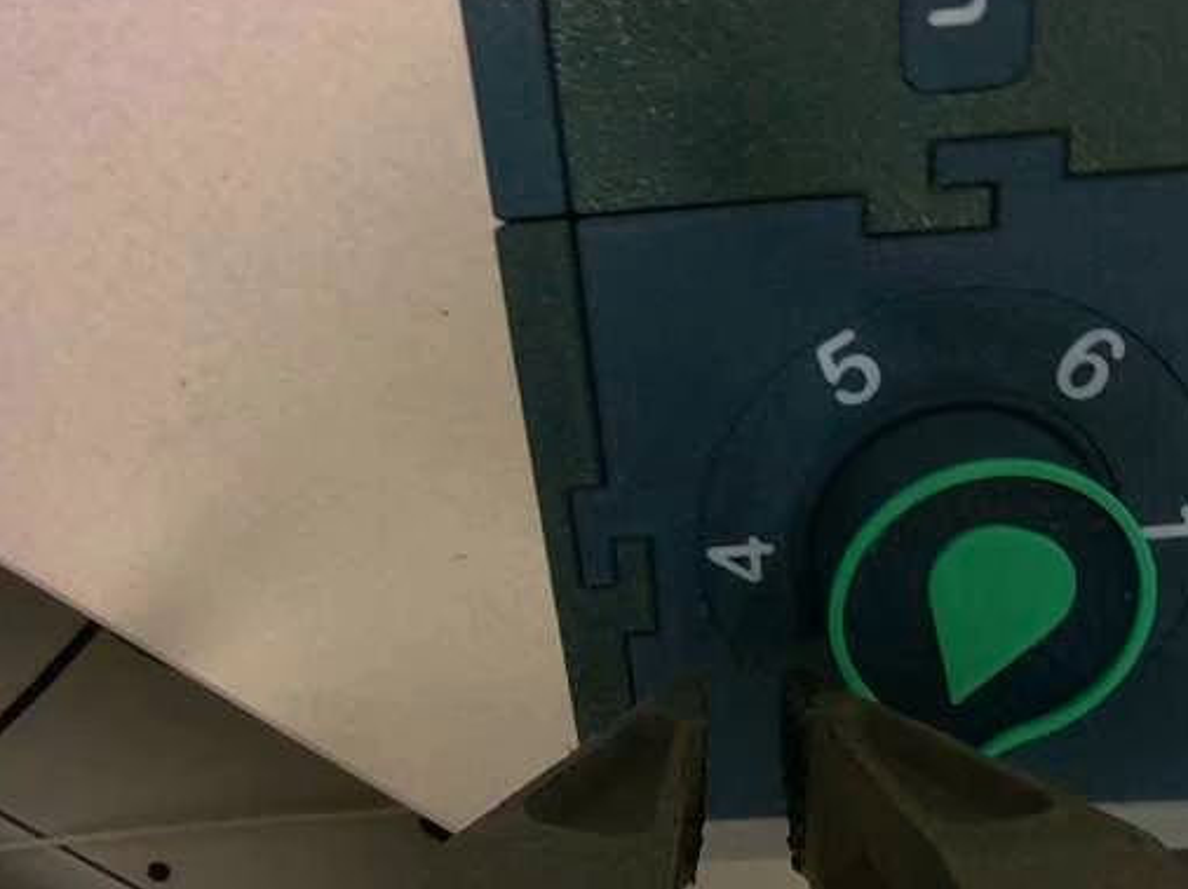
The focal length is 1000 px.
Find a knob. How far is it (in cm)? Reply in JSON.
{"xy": [991, 608], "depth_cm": 12.5}
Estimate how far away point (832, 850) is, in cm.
11.7
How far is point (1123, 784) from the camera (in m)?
0.164
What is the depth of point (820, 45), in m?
0.120
